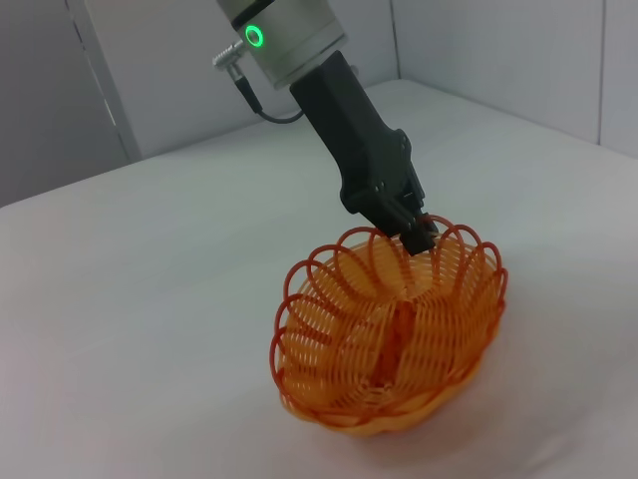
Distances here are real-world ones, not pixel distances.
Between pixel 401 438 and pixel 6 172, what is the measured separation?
0.805 meters

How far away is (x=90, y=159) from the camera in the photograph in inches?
37.52

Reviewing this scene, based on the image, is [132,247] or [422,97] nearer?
[132,247]

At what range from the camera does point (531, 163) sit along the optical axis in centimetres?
57.2

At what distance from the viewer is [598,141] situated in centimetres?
57.3

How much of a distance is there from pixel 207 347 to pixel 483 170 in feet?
1.031

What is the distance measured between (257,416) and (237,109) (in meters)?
0.570

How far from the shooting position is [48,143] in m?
0.910

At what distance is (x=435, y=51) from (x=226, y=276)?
1.472 ft

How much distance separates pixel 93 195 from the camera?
2.431ft

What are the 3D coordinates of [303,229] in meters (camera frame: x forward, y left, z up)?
(0.554, 0.020, 0.011)

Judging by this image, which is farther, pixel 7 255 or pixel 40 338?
pixel 7 255

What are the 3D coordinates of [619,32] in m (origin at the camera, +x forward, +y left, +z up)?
(0.500, -0.241, 0.171)

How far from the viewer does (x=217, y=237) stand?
0.575 meters

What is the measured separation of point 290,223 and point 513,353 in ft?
0.875

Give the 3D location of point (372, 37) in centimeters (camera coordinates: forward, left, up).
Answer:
(87.3, -6.7, 29.3)

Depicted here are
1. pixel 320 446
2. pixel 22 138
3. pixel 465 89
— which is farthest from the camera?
pixel 22 138

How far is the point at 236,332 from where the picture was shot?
1.434ft

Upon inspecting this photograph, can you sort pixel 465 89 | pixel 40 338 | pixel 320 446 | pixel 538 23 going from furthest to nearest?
pixel 465 89 > pixel 538 23 > pixel 40 338 > pixel 320 446

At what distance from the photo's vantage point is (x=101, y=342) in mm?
462

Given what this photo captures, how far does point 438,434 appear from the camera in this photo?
32.2 centimetres

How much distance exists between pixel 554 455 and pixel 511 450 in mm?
20

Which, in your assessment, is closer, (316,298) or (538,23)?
(316,298)
